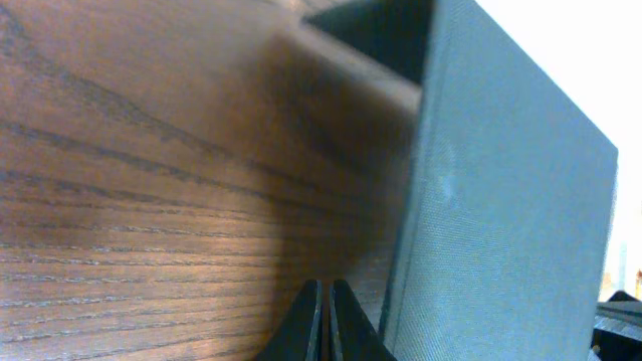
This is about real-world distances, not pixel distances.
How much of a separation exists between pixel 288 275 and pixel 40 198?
104 millimetres

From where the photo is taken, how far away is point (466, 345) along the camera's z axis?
111 mm

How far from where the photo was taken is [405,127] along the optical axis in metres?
0.221

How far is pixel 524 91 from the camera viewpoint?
0.125 m

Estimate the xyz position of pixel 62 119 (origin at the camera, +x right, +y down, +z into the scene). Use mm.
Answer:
(-84, -20, 105)

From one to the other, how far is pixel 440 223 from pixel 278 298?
95 mm

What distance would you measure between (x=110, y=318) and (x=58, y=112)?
7.2 cm

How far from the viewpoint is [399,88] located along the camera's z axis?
0.216 meters

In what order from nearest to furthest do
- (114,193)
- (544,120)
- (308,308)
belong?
(308,308)
(114,193)
(544,120)

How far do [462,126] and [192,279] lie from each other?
11.8 cm

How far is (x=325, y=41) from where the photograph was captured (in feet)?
0.571

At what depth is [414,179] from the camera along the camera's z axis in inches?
3.70

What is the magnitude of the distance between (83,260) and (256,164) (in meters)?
0.073

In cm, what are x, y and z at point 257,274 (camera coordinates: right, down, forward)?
(-3.0, 4.4, 15.3)

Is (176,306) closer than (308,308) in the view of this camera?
No

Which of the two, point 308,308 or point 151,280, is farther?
point 151,280

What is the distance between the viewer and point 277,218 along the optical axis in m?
0.159

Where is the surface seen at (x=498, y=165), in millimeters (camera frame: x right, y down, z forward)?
(65, -6, 118)

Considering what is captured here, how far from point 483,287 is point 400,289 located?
0.149 ft

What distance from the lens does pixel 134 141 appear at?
11.9cm

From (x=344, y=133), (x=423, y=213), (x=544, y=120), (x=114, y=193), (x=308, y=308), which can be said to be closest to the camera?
(x=308, y=308)

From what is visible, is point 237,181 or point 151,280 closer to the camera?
point 151,280

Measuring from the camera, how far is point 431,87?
0.309ft
